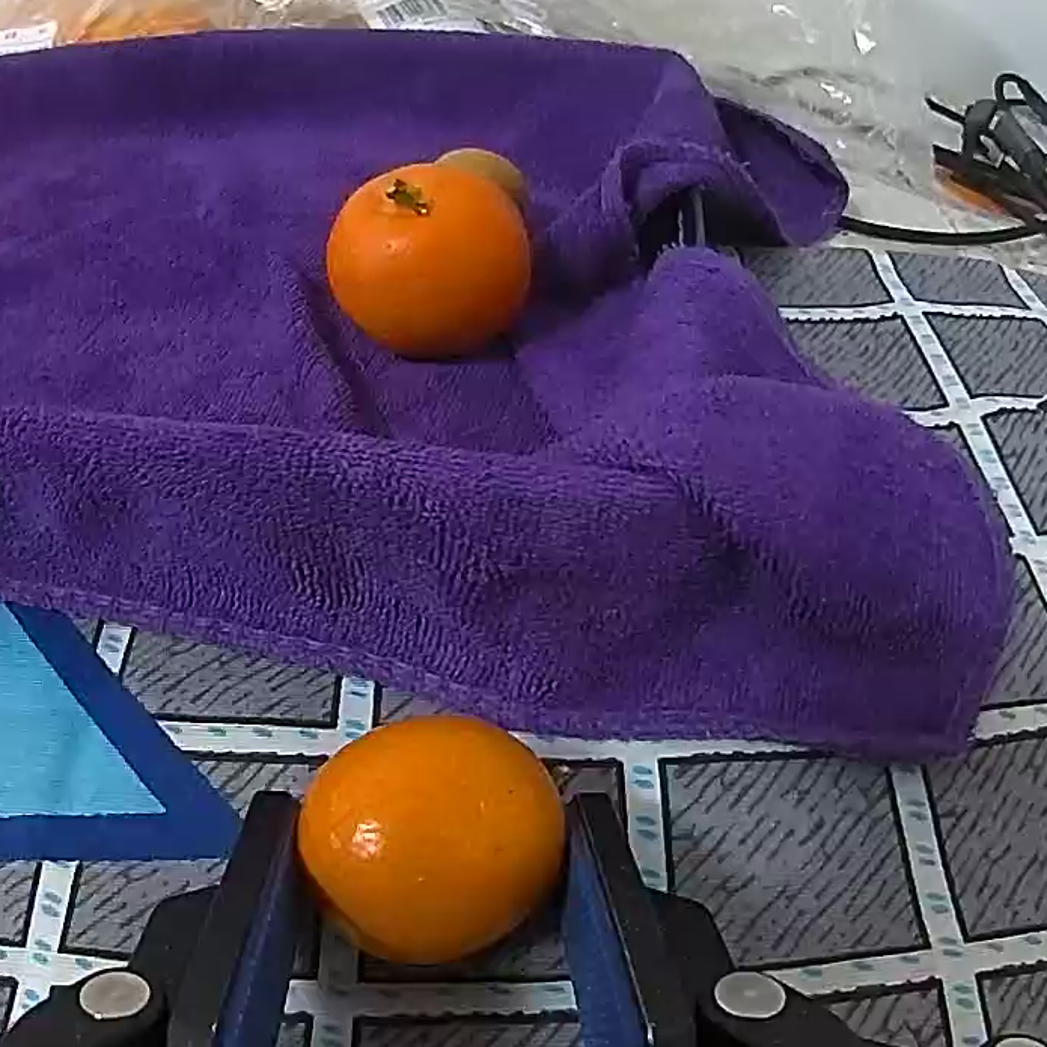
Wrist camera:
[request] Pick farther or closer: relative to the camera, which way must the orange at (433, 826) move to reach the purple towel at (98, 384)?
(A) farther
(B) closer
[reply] (A)
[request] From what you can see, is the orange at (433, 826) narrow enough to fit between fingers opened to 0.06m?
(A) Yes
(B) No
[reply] (A)
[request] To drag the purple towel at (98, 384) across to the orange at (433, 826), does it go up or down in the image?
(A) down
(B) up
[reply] (A)
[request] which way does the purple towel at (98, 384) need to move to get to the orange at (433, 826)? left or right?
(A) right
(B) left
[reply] (A)
